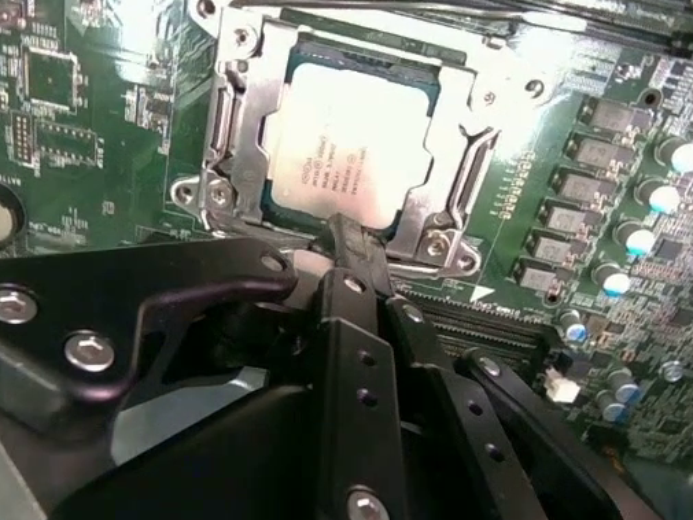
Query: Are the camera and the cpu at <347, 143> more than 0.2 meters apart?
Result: No.
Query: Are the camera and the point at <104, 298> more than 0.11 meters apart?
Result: No.
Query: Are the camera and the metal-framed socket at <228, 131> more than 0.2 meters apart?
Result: No.
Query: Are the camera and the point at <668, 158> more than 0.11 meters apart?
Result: Yes.
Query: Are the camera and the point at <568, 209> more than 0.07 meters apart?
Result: Yes.
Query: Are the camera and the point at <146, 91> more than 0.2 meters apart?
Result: No.
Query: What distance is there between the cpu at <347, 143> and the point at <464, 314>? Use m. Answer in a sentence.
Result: A straight line from the cpu at <347, 143> to the point at <464, 314> would be 0.074 meters long.
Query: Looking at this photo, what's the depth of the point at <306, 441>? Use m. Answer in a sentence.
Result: Seen from the camera, the point at <306, 441> lies at a depth of 0.075 meters.
